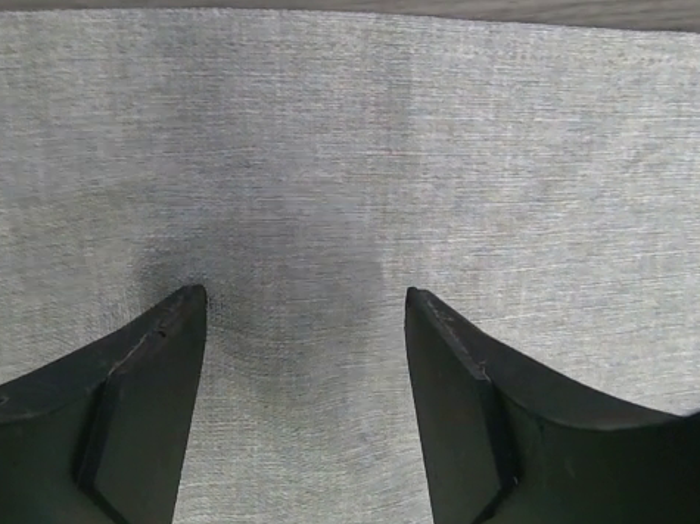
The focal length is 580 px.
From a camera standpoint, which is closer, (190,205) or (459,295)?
(190,205)

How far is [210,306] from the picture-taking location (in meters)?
0.153

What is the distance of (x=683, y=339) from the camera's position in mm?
210

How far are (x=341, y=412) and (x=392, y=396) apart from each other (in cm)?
1.6

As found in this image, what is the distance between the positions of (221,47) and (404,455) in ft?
0.427

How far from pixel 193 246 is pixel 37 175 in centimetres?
4.1

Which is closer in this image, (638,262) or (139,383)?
(139,383)

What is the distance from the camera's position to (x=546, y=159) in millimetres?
179

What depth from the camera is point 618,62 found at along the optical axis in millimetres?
182

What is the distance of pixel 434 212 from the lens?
0.170 m

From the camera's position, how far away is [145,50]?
5.38 inches

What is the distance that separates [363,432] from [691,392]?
125 millimetres

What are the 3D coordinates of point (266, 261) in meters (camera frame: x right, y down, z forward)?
(-0.023, 0.000, 0.156)

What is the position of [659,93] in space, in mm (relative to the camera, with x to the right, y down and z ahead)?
(99, -54, 189)

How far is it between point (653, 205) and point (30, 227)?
0.188m

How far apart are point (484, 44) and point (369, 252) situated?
0.069 metres

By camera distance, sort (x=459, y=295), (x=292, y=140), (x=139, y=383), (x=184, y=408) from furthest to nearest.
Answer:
(x=459, y=295)
(x=292, y=140)
(x=184, y=408)
(x=139, y=383)

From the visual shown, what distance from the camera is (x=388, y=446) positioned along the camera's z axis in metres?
0.179

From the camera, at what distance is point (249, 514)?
16.8 cm

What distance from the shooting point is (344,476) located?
6.94 inches

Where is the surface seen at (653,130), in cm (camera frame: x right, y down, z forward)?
(9.8, -4.3, 19.0)

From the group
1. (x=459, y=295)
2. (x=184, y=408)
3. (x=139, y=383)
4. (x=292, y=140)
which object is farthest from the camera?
(x=459, y=295)
